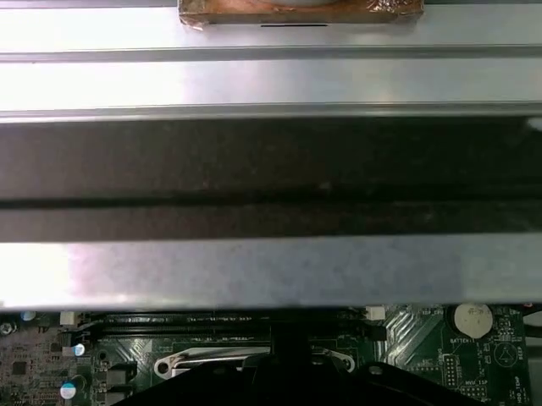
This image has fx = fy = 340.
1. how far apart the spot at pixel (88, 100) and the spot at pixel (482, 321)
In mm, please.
264
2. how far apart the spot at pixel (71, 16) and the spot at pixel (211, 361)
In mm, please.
235
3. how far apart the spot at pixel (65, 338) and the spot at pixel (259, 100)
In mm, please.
171
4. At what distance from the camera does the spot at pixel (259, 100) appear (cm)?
21.7
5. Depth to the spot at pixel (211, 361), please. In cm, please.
17.2
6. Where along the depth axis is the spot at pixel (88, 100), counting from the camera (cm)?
21.6
